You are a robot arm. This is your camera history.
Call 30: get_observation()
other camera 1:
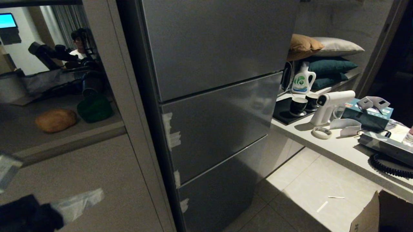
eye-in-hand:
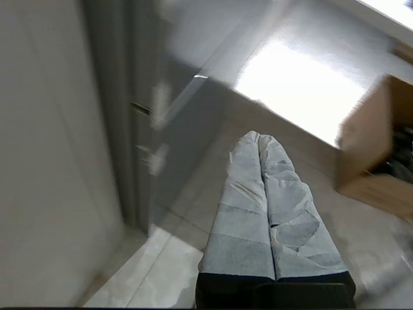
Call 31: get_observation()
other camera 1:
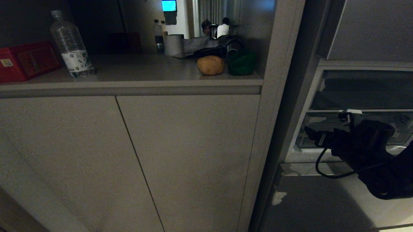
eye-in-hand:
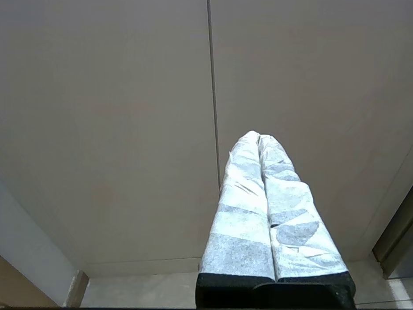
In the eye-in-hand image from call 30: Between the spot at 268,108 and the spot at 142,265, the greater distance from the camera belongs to the spot at 268,108.
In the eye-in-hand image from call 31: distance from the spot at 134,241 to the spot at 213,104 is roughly 2 ft
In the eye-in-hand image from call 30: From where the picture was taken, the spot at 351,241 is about 4 ft away.
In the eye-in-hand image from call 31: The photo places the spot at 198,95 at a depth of 2 ft.
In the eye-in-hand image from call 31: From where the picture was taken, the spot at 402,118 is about 2 ft away.
